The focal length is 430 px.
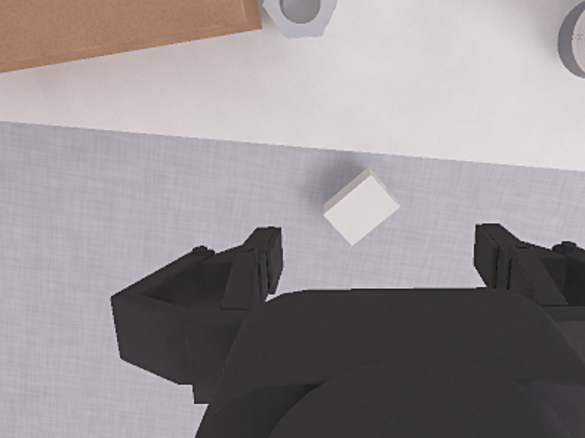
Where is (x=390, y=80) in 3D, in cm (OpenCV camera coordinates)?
(5.5, -7.7, 22.5)

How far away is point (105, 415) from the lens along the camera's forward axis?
1.059 feet

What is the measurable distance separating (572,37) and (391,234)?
0.144m

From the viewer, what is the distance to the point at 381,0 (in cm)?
21.1

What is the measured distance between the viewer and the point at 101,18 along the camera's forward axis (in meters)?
0.187

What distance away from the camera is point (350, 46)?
0.724 ft

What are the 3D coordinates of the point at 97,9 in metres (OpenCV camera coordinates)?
(-0.082, -0.090, 0.186)

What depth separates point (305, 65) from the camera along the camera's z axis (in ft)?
0.744

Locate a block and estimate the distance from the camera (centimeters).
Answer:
(360, 206), 23.5 centimeters

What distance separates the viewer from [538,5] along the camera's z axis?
0.203m

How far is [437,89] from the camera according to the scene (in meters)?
0.224

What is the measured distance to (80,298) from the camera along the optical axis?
0.292m
